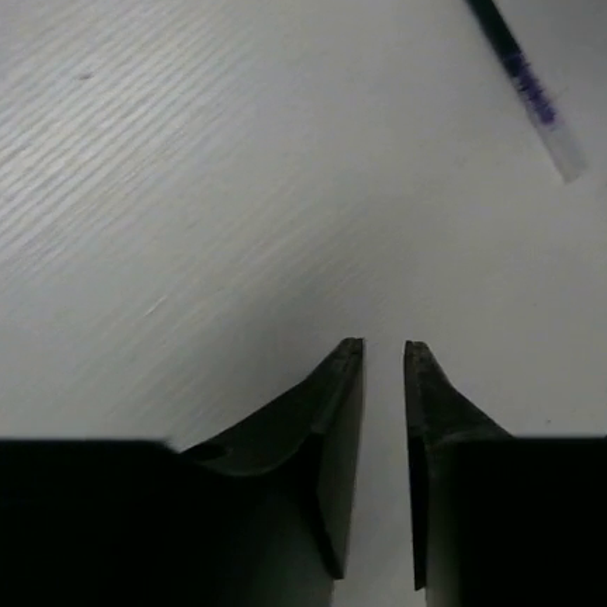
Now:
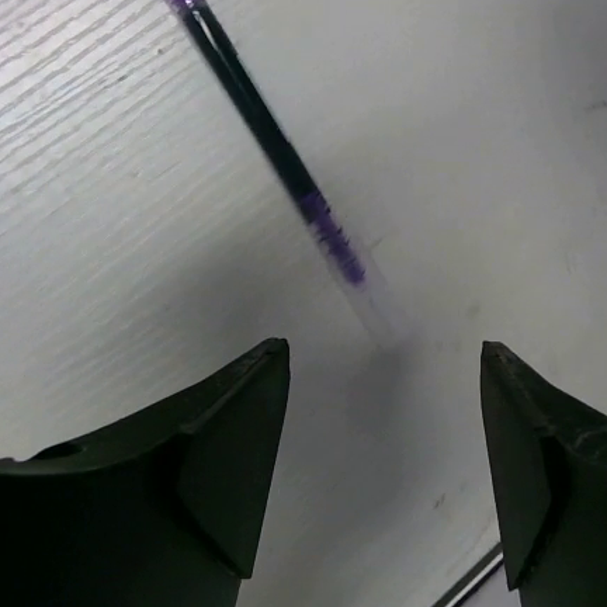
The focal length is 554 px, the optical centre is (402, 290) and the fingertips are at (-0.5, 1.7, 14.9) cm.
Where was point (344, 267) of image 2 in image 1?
[540, 110]
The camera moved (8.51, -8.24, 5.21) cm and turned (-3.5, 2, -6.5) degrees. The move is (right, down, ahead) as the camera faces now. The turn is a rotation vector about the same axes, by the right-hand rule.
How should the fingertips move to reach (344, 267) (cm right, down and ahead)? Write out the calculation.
Match in image 1: (540, 110)
Lens distortion: small
Without the rotation = (540, 110) rotated by (3.5, -2, 6.5) degrees = (544, 90)
Disparity in x = 544 − 344 = 200 px
Pixels from centre = 544 − 402 = 142 px
Depth = (focal length × move right − pixels from centre × move ahead) / disparity = (554 × 8.51 − 142 × 5.21) / 200 = (4714.54 − 739.82) / 200 = 3974.72 / 200 = 19.9 cm
Right of the camera = (x − centre x) × depth / focal length = (344 − 402) × 19.9 / 554 = -2.1 cm
Down from the camera = (y − centre y) × depth / focal length = (267 − 290) × 19.9 / 554 = -0.8 cm
From the fingertips = (right, down, depth) − fingertips = (-2.1, -0.8, 19.9) − (-0.5, 1.7, 14.9) = (-1.6, -2.5, 5.0) cm
If I closed now, would that point be between the fingertips? no
